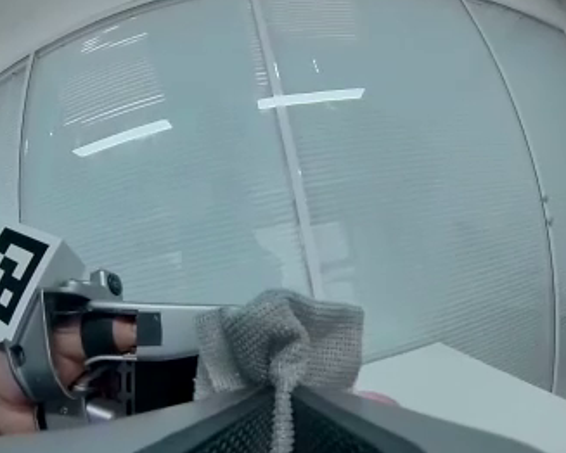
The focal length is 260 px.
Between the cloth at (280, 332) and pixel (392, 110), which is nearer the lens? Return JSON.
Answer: {"value": "cloth at (280, 332)"}
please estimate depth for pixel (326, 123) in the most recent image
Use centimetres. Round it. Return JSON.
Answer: {"value_cm": 86}
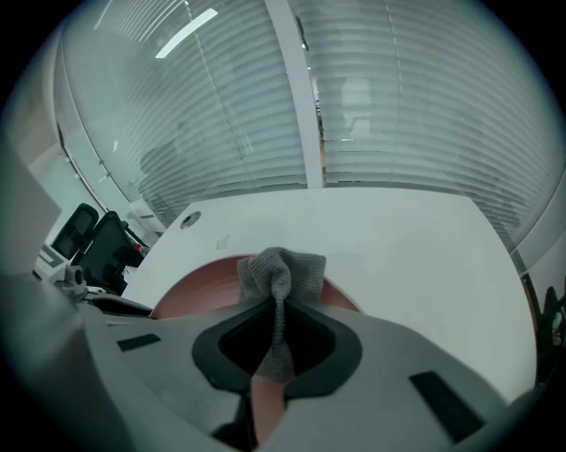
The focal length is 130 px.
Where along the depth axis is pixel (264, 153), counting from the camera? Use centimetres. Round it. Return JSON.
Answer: {"value_cm": 27}
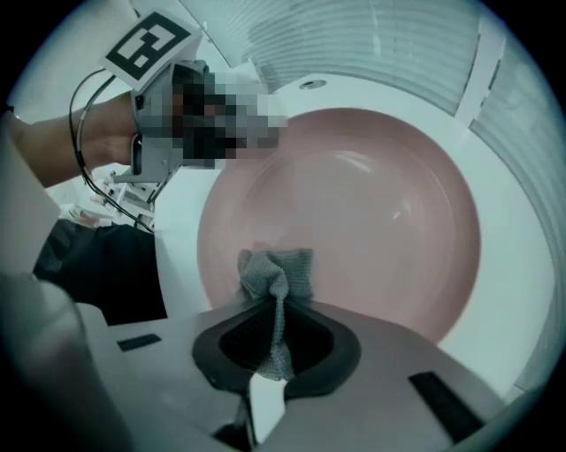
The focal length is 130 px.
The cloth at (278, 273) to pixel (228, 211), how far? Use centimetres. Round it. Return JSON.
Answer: {"value_cm": 10}
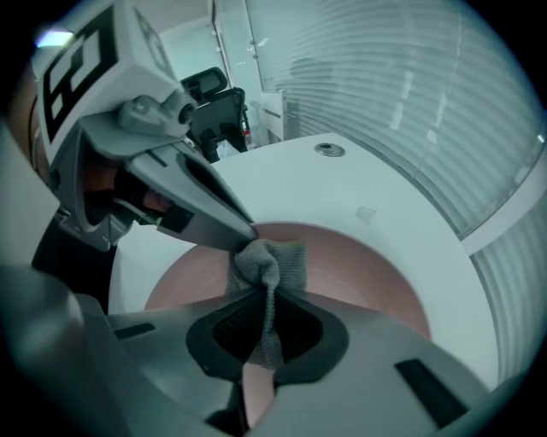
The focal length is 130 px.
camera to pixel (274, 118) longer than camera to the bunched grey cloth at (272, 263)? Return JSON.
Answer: {"value": true}
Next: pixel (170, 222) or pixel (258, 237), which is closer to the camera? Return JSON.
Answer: {"value": "pixel (170, 222)"}
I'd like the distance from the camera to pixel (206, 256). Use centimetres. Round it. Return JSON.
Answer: {"value_cm": 12}
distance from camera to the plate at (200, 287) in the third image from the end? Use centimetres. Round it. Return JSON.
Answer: {"value_cm": 15}
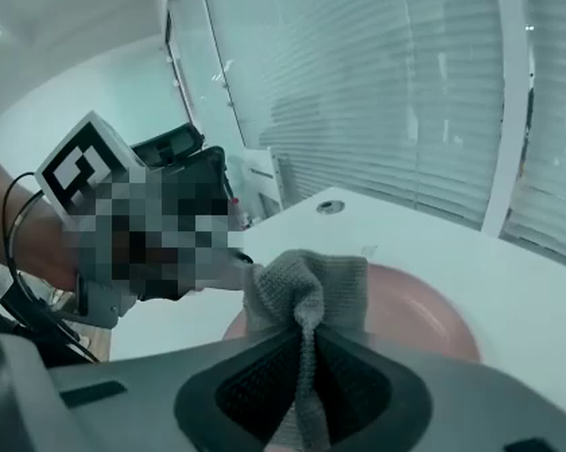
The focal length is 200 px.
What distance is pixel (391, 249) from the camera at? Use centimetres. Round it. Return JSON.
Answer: {"value_cm": 29}
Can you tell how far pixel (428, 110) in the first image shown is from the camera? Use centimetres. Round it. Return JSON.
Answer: {"value_cm": 88}
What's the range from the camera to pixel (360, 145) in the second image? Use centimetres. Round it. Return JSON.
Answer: {"value_cm": 20}
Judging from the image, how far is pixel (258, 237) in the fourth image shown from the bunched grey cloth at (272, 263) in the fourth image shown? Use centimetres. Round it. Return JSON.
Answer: {"value_cm": 3}
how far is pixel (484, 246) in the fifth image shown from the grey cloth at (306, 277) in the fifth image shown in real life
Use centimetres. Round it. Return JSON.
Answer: {"value_cm": 30}
